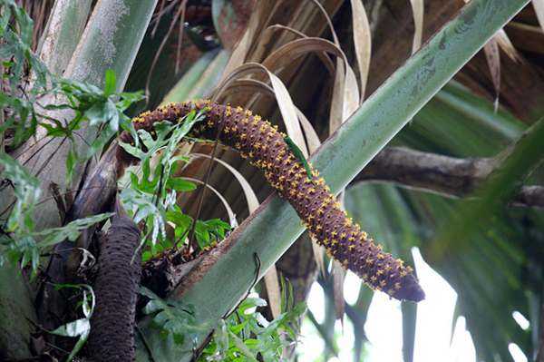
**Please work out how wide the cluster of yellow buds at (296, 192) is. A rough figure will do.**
3 inches

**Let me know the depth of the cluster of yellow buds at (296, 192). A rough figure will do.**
Looks like 86 inches.

